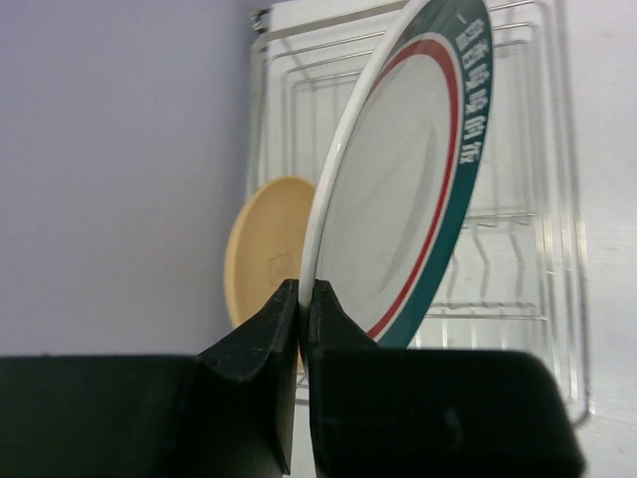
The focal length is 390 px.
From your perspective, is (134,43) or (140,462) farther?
(134,43)

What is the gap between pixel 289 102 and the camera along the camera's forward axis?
53.7 cm

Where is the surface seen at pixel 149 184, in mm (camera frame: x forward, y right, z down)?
(424, -188, -65)

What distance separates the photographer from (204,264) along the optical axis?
0.518 m

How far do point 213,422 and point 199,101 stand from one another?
19.80 inches

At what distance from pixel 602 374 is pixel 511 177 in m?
0.226

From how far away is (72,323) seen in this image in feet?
1.145

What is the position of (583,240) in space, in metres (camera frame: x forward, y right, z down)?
(0.409, 0.279, -0.004)

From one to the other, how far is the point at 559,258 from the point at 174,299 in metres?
0.442

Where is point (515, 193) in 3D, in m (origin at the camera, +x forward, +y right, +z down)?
(0.434, 0.218, -0.057)

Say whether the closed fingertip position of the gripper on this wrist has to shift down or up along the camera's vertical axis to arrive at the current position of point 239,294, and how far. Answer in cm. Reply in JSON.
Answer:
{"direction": "down", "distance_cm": 2.8}

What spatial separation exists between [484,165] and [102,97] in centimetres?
40.6

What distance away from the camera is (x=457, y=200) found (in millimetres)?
243

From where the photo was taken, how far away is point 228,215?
1.822ft

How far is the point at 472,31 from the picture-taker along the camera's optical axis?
17.9cm

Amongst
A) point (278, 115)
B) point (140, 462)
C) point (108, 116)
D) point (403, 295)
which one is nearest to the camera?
point (140, 462)

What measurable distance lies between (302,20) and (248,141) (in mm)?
184

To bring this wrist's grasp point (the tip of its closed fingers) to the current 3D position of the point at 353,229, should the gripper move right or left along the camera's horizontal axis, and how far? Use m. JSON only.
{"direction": "right", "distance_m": 0.021}

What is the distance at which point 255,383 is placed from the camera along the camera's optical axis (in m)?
0.059

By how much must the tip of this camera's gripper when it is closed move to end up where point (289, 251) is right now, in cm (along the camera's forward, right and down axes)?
(26.5, -2.8, -0.9)

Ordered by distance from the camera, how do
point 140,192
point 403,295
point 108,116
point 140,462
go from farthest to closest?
point 140,192, point 108,116, point 403,295, point 140,462

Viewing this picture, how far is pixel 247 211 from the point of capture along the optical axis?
0.351 meters

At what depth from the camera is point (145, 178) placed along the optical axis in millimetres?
418

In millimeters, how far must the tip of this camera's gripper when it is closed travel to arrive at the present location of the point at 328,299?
32

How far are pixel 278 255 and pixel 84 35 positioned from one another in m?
0.264

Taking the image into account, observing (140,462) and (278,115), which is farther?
(278,115)

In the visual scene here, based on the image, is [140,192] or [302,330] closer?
[302,330]
